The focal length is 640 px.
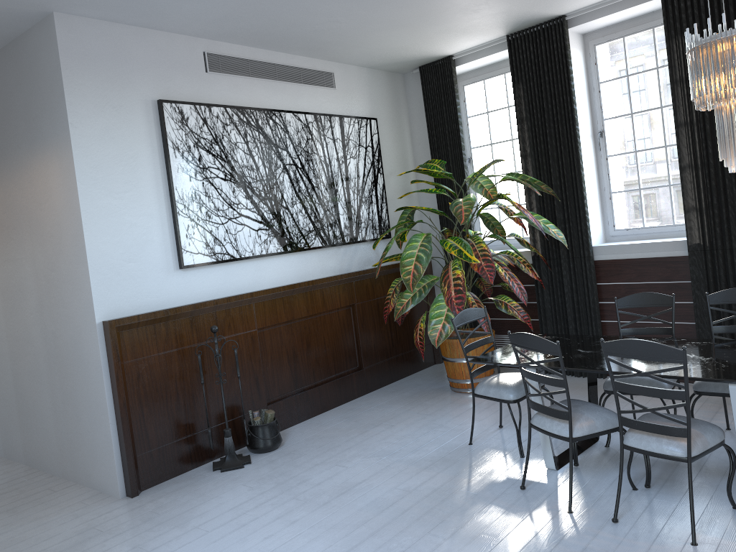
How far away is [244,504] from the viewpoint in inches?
158

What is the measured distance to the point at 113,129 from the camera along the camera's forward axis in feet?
14.7

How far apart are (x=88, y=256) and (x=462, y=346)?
2.64 meters

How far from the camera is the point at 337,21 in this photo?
512cm

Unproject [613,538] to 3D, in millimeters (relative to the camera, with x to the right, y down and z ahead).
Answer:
(1182, 1388, 3067)

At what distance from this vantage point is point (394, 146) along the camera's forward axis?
6985 millimetres

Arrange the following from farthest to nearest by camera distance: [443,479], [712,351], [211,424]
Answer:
[211,424], [443,479], [712,351]

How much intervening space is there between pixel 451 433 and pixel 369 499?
1201 millimetres

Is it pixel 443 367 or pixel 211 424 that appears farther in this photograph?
pixel 443 367

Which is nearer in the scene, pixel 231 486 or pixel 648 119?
pixel 231 486

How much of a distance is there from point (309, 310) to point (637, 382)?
112 inches

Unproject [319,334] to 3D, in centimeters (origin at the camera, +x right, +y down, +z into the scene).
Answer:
(-45, 78, 592)

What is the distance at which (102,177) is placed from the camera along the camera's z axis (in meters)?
4.41

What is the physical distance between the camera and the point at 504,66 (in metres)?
6.67

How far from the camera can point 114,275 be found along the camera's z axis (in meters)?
4.43

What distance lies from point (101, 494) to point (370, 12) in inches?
161

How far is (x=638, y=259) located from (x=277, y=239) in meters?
3.15

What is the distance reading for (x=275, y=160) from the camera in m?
5.60

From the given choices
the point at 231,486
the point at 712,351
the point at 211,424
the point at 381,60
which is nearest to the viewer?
the point at 712,351

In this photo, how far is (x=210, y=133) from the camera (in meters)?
5.08

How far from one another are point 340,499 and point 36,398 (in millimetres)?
2753

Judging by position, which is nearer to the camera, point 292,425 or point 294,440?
point 294,440

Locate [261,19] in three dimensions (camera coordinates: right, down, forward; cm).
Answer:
(-81, -177, 487)
